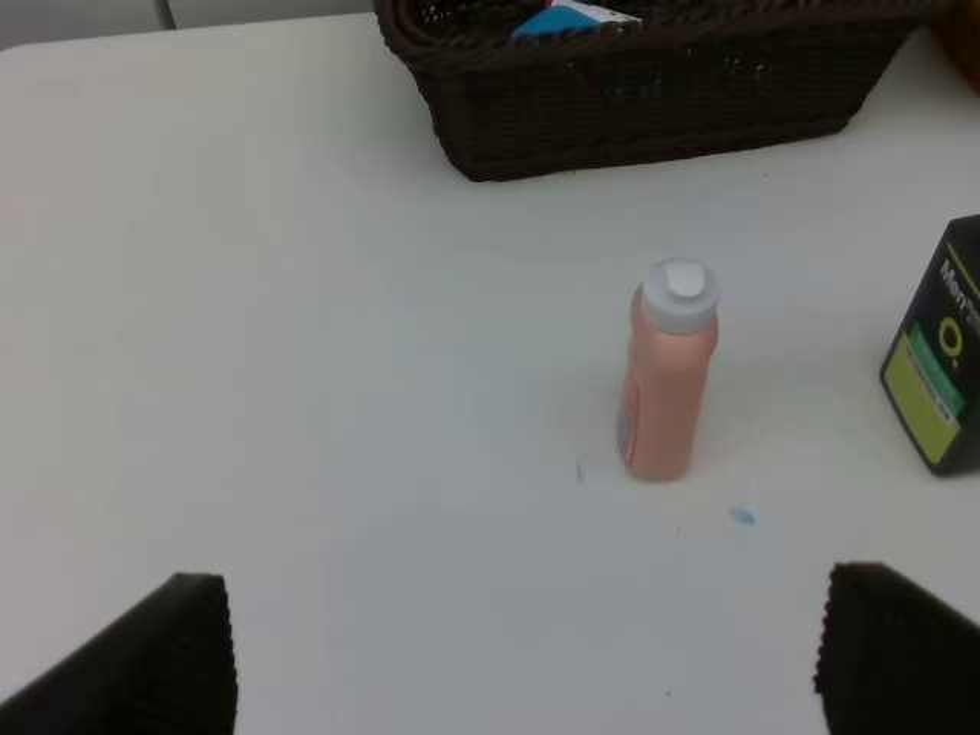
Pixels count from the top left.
Robot, is the pink bottle under 10 cm from your finger tips?
nope

What's the approach-axis offset to the dark basket @ <712, 75> from the fingertips? Answer in a sentence.
To be level with the dark basket @ <712, 75>, the gripper must still advance 41.5 cm.

Shift needed to aim at the dark basket @ <712, 75>, excluding any forward motion? Answer in a sentence.
Lining the jaws up with the dark basket @ <712, 75> requires a translation of 11.3 cm to the right and 2.7 cm up.

